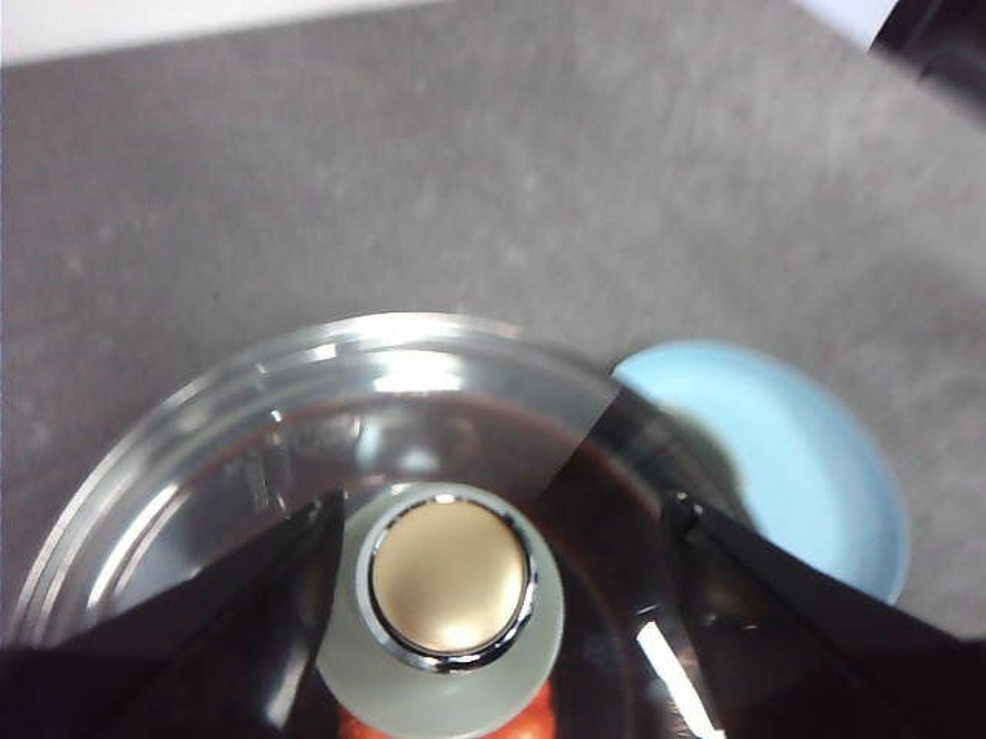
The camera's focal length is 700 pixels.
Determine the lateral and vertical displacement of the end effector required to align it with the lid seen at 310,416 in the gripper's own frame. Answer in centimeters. Go 7.7 centimeters to the left and 4.2 centimeters down.
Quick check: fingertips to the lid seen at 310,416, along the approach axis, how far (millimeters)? Around 147 millimeters forward.
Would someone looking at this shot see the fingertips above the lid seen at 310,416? No.
